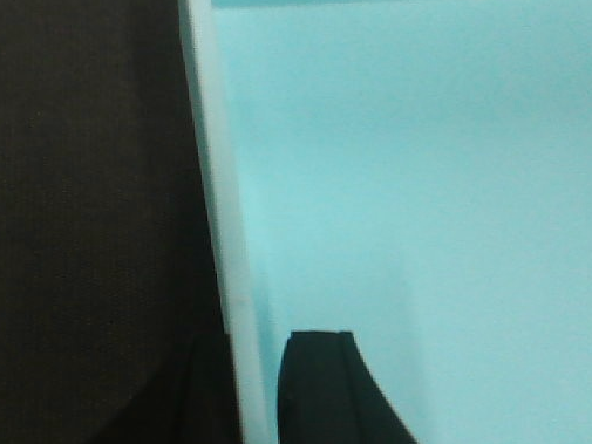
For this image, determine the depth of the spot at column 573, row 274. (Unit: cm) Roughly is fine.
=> ~22 centimeters.
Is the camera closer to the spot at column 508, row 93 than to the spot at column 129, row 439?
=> No.
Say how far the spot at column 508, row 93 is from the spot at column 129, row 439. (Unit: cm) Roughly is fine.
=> ~20 centimeters.
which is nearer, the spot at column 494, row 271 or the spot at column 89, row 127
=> The spot at column 494, row 271.
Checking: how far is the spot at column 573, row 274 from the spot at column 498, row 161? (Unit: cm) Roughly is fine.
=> ~5 centimeters.
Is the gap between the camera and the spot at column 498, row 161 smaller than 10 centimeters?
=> No.
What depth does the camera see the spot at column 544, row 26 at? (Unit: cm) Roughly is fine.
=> ~23 centimeters.
